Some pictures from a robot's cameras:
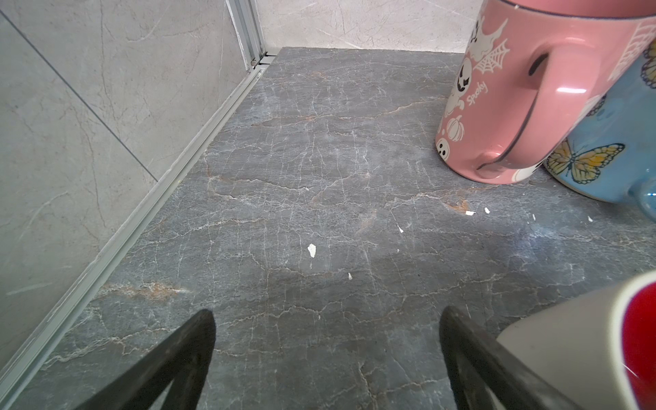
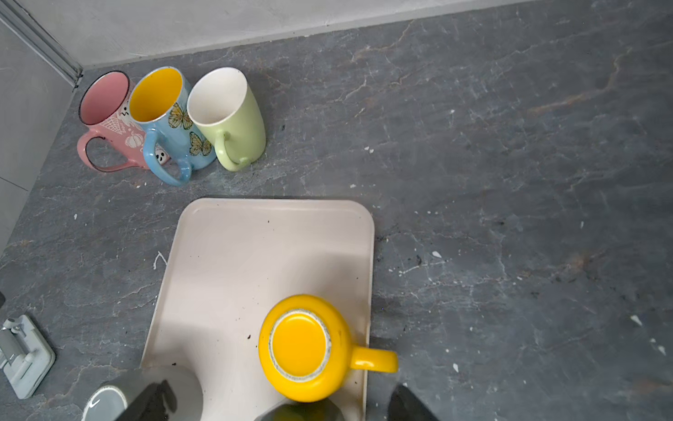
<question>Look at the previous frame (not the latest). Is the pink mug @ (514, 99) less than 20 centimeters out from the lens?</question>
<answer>Yes</answer>
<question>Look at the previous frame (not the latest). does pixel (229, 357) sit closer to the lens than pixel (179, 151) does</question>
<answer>Yes</answer>
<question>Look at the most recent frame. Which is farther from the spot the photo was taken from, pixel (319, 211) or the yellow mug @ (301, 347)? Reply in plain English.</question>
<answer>I think pixel (319, 211).</answer>
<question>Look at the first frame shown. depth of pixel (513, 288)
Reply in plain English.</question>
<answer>That's 15.2 centimeters.</answer>
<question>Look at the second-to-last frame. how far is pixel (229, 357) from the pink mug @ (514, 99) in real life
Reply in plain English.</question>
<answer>22.8 centimeters or so.</answer>
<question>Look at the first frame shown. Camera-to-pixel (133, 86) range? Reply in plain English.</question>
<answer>Its depth is about 25.2 centimeters.</answer>
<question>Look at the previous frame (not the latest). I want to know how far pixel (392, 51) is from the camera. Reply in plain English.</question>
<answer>Its depth is about 35.8 centimeters.</answer>
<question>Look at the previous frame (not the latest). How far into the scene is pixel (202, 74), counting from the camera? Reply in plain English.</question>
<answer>Roughly 34.2 centimeters.</answer>
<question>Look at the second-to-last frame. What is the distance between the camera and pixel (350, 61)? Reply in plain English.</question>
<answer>The depth is 34.8 centimeters.</answer>
